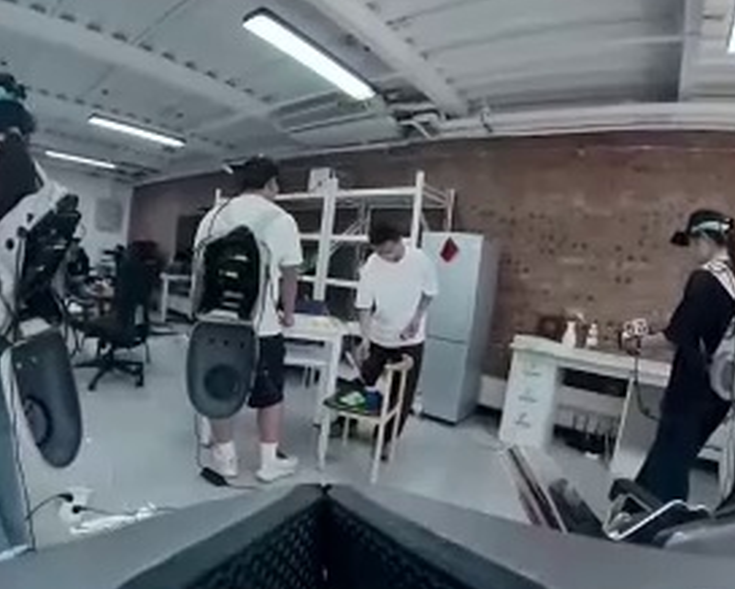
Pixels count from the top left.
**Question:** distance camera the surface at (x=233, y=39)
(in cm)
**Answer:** approx. 277.0cm

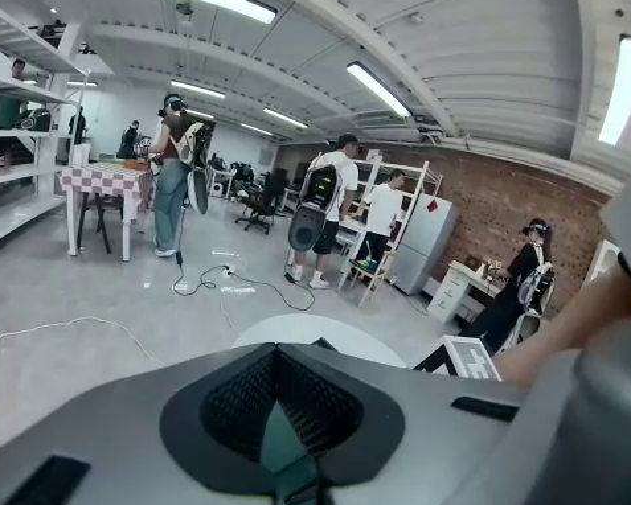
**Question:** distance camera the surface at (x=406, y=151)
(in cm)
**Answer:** approx. 361.5cm

